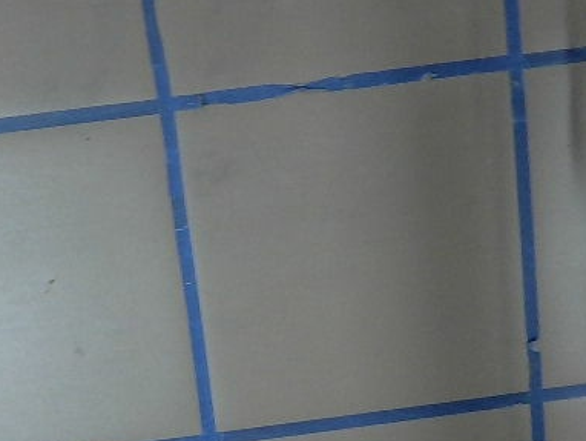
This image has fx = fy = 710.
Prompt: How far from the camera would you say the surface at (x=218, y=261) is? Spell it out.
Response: Forty-nine centimetres.

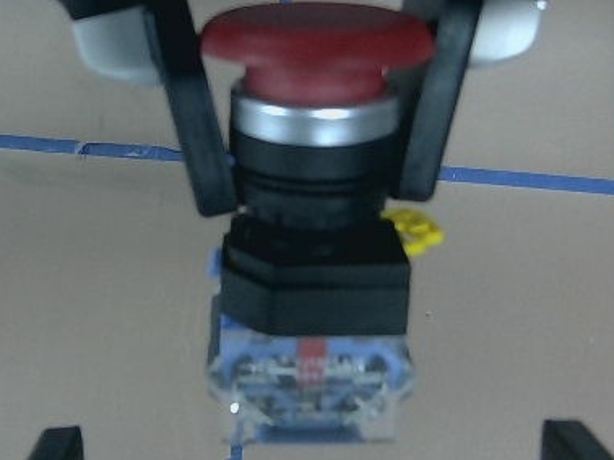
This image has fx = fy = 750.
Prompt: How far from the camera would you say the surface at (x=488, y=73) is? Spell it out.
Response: Fifty-two centimetres.

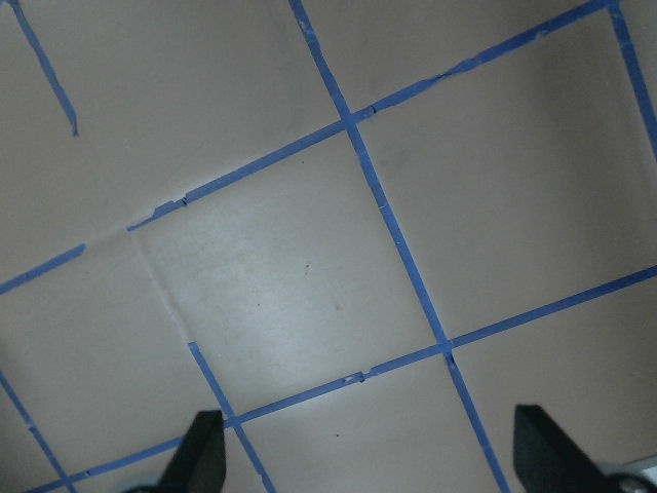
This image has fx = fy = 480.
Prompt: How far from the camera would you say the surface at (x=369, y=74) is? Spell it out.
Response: Forty-two centimetres.

